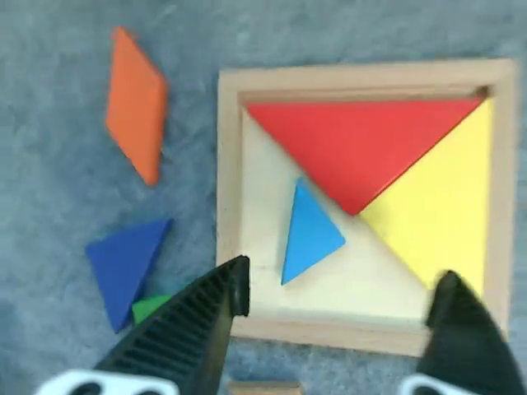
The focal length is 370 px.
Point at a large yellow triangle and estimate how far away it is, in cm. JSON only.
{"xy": [441, 218], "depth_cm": 14.7}
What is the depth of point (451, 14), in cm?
15.3
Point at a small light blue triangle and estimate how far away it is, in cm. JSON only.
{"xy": [308, 234], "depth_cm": 16.1}
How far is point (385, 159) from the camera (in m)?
0.150
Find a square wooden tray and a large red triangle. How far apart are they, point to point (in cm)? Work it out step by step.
Square wooden tray: at (230, 198), depth ≈ 16.6 cm
Large red triangle: at (358, 145), depth ≈ 15.2 cm
Gap across the image ≈ 5.9 cm
Depth gap = 16.6 - 15.2 = 1.4 cm
Total distance = sqrt(gap across the image^2 + depth gap^2) = sqrt(5.9^2 + 1.4^2) = 6.1 cm
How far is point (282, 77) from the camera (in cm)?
15.8
